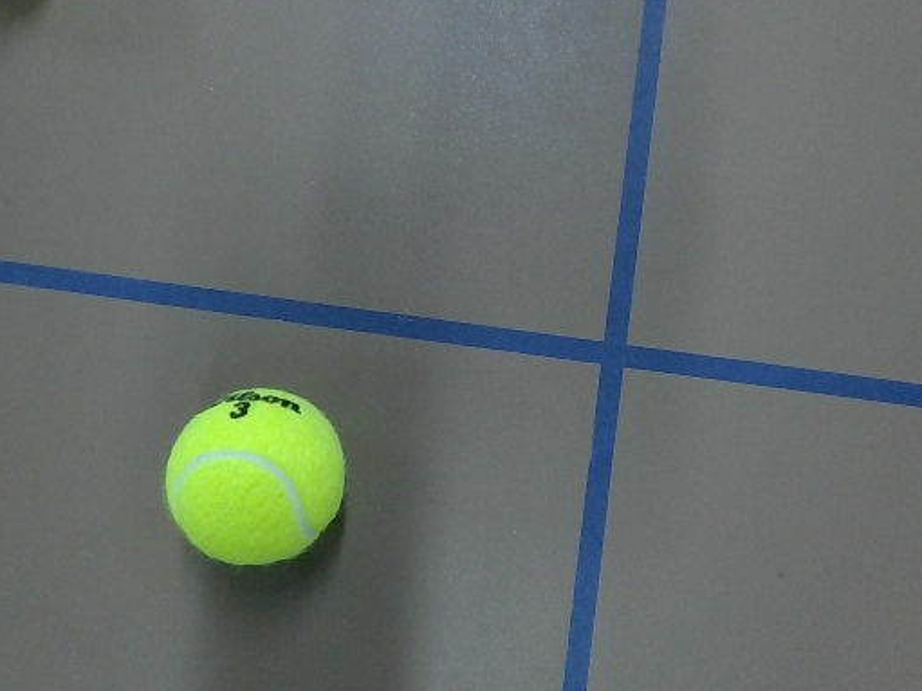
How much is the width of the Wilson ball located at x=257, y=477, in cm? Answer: 6.8 cm
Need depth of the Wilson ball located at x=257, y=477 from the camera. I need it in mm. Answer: 303 mm
